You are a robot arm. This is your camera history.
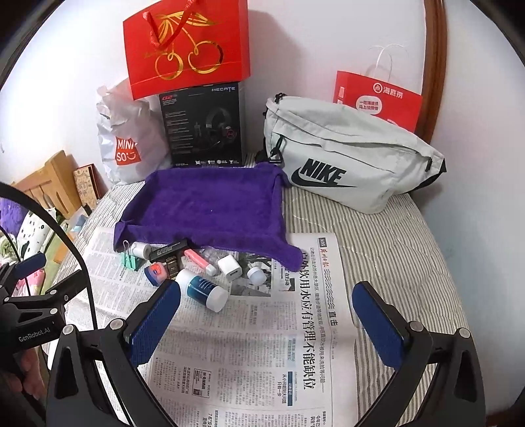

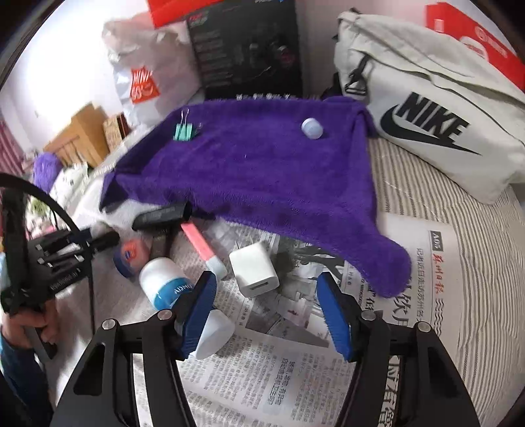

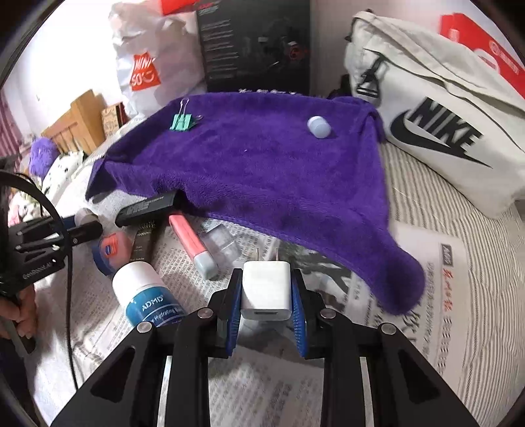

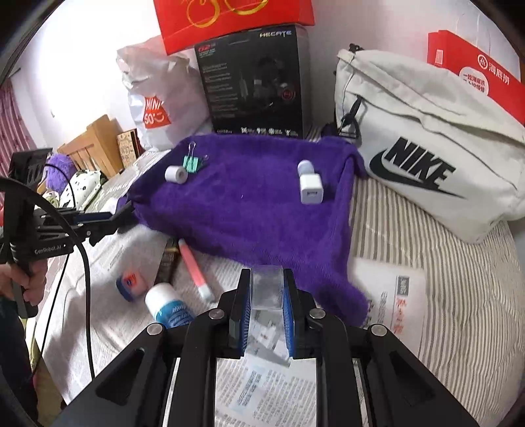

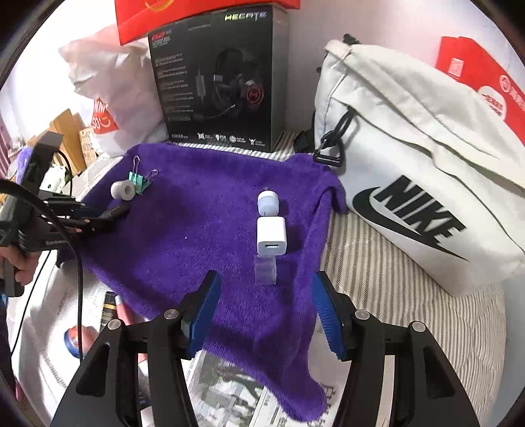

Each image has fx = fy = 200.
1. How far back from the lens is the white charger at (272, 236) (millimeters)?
180 mm.
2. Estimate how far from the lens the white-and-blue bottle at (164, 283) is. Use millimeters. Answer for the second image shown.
120 mm.
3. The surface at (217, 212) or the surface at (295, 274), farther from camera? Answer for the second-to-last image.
The surface at (217, 212).
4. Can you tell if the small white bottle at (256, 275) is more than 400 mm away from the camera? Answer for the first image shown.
No.
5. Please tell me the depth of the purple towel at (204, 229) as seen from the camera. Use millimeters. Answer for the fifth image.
216 mm.
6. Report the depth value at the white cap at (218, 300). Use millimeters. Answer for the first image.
251 mm.
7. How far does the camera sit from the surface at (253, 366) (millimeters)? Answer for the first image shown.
208 mm.
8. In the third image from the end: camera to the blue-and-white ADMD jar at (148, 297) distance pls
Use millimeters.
91 mm.
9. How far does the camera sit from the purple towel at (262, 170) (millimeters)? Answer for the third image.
193 mm.
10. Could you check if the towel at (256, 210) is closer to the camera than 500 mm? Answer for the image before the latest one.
Yes.
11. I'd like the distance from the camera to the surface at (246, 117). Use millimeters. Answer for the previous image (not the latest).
377 mm.
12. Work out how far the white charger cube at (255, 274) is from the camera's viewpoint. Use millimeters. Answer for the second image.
128 mm.
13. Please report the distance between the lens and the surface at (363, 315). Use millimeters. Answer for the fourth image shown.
139 mm.
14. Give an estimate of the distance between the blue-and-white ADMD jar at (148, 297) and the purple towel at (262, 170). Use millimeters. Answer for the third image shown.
150 mm.
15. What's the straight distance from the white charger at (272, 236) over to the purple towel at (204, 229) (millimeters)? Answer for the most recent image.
82 mm.
